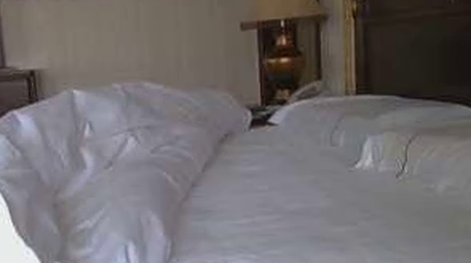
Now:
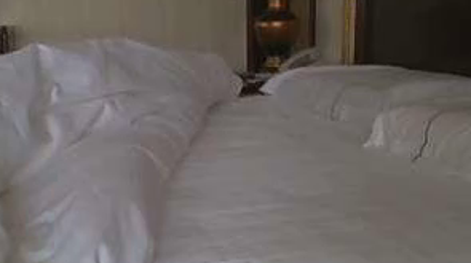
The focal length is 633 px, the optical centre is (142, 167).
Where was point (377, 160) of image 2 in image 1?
[366, 178]
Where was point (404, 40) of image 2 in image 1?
[398, 71]
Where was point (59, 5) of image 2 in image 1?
[82, 48]
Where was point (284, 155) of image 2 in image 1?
[285, 177]
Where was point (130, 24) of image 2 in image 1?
[148, 64]
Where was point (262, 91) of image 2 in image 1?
[270, 122]
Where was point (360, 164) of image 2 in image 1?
[349, 182]
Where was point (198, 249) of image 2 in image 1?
[207, 250]
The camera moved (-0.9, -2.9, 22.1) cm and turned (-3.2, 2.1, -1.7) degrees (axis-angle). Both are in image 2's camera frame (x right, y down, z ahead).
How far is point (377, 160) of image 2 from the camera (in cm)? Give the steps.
In image 1: (366, 178)
Lens distortion: small
Corrected for the turn = (366, 178) rotated by (3.2, -2.1, 1.7) degrees = (340, 149)
Shift in x = 340 - 377 = -37 px
Pixels from centre = 340 - 142 = 198 px
Depth = (focal length * move right - pixels from centre * move ahead) / shift = (633 * (-0.9) - 198 * 22.1) / (-37) = (-569.7 - 4375.8) / (-37) = -4945.5 / (-37) = 133.7 cm
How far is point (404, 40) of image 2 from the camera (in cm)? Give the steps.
In image 1: (398, 71)
Lens distortion: small
Corrected for the turn = (398, 71) rotated by (3.2, -2.1, 1.7) degrees = (377, 43)
Shift in x = 377 - 404 = -27 px
Pixels from centre = 377 - 142 = 235 px
Depth = (focal length * move right - pixels from centre * move ahead) / shift = (633 * (-0.9) - 235 * 22.1) / (-27) = (-569.7 - 5193.5) / (-27) = -5763.2 / (-27) = 213.5 cm
